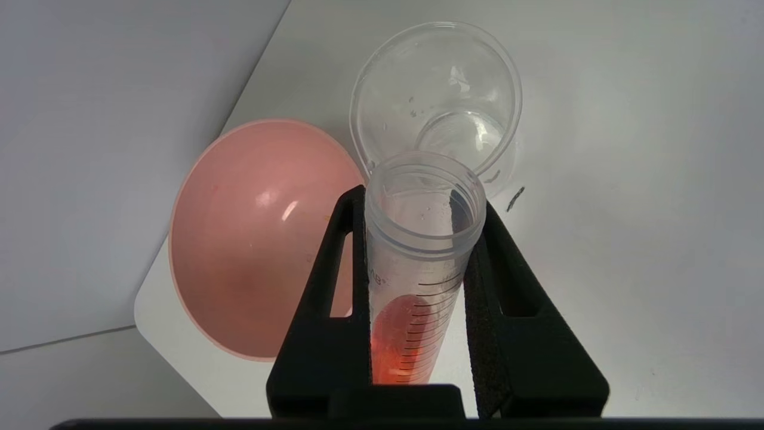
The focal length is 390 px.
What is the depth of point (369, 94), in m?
0.198
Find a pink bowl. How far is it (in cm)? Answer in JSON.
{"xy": [269, 180], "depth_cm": 28.6}
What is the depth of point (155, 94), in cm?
27.9
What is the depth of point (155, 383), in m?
0.468
